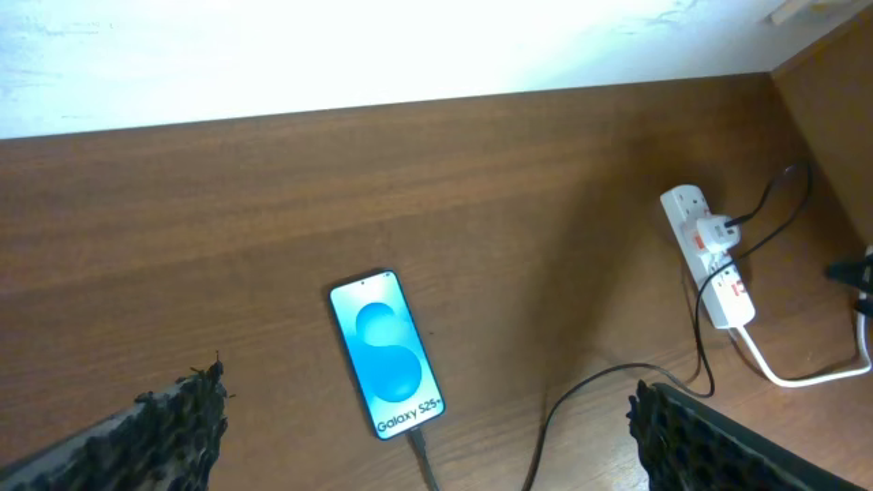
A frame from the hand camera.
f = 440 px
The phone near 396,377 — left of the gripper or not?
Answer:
yes
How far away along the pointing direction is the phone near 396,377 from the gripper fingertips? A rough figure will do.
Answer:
27 centimeters
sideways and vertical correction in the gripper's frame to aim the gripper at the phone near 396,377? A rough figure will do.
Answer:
4 centimeters left and 24 centimeters down
